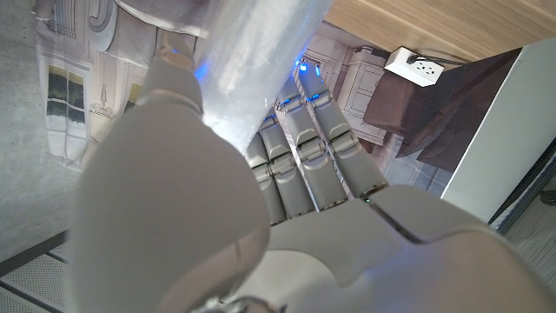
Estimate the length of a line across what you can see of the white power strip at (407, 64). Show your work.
Real size ≈ 14.9 cm
Edges: (390, 56), (437, 78)
Size in the image = √((437 − 390)² + (78 − 56)²) = 52 px
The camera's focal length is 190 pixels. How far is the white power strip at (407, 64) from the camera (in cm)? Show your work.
Distance from the camera = focal length × real size / size in the image = 190 × 14.9 / 52 = 54.4 cm
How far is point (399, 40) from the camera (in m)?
0.551
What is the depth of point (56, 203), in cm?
116.5
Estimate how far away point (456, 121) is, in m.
0.656
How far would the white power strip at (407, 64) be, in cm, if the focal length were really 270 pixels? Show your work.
Distance from the camera = focal length × real size / size in the image = 270 × 14.9 / 52 = 77.4 cm
